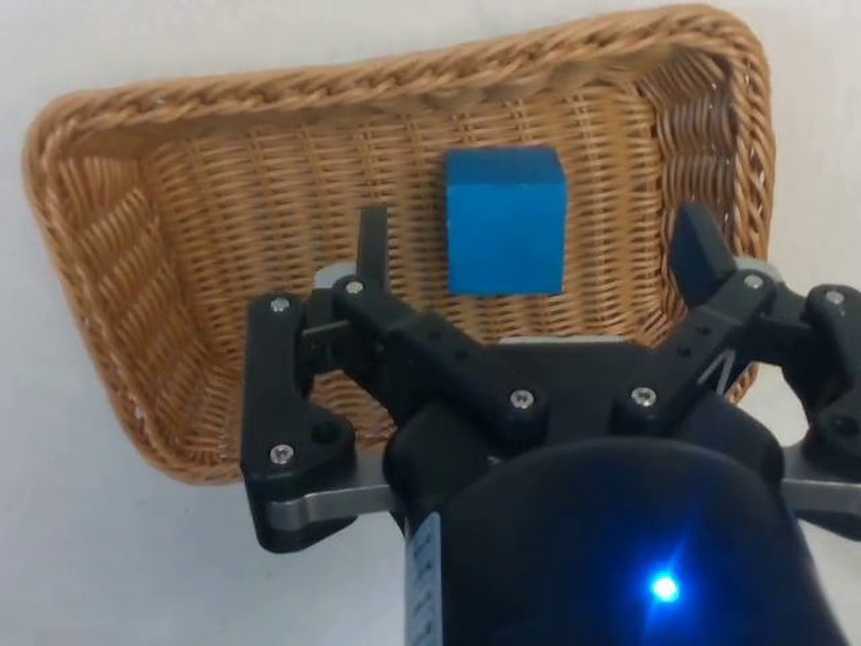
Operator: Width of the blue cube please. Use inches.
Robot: 1.9 inches
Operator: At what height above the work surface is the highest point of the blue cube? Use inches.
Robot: 2.7 inches
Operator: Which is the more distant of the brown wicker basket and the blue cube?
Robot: the brown wicker basket
